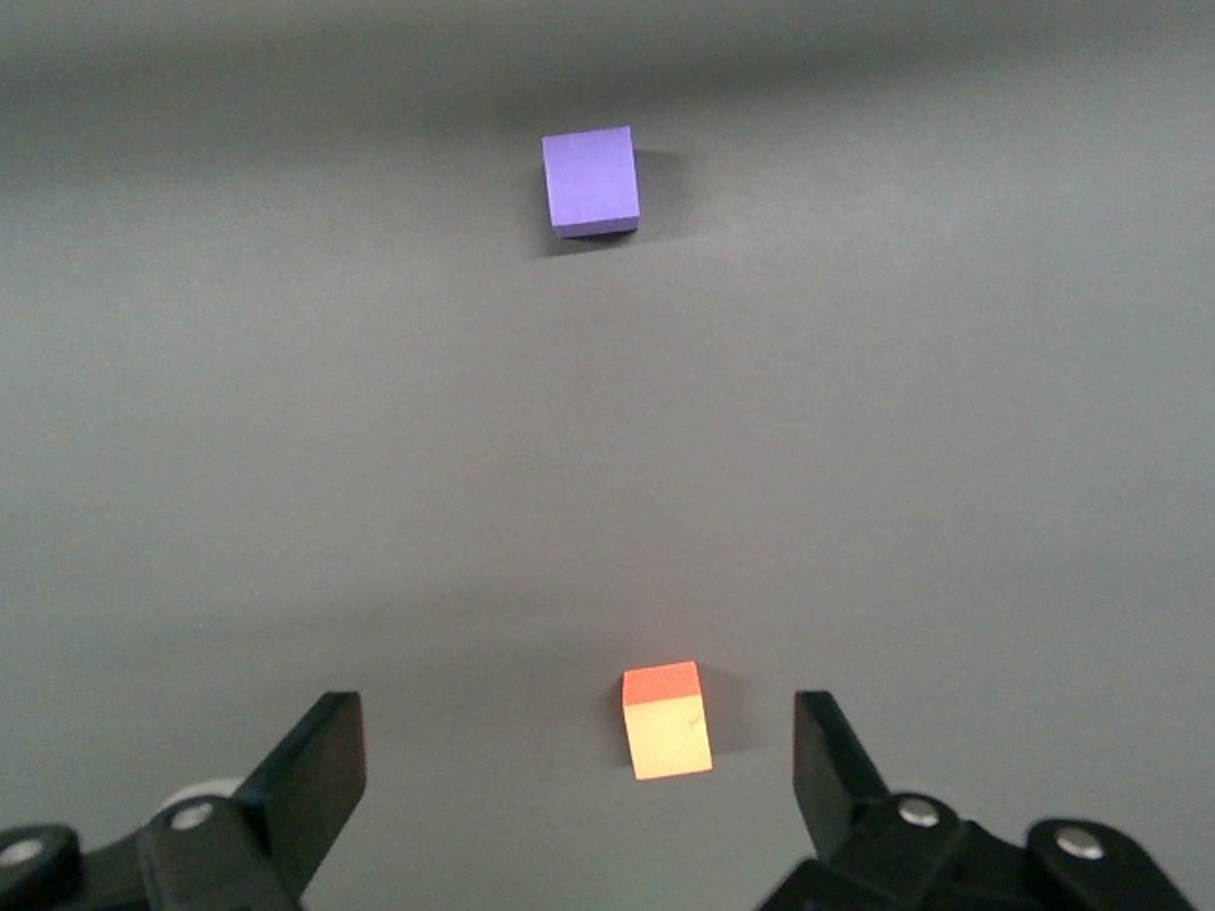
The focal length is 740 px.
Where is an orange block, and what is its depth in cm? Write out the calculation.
Position in the image: (667, 722)
Edges: (657, 667), (673, 776)
Size in pixels = sqrt((673 - 657)^2 + (776 - 667)^2) = 110 px
True size: about 8.4 cm
Distance from the camera = focal length * true size / size in pixels = 740 * 8.4 / 110 = 56.5 cm
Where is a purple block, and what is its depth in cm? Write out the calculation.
Position in the image: (589, 181)
Edges: (545, 189), (636, 179)
Size in pixels = sqrt((636 - 545)^2 + (189 - 179)^2) = 92 px
True size: about 6.4 cm
Distance from the camera = focal length * true size / size in pixels = 740 * 6.4 / 92 = 51.5 cm
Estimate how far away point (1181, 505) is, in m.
0.59
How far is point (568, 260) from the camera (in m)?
0.57
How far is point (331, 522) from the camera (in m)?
0.61
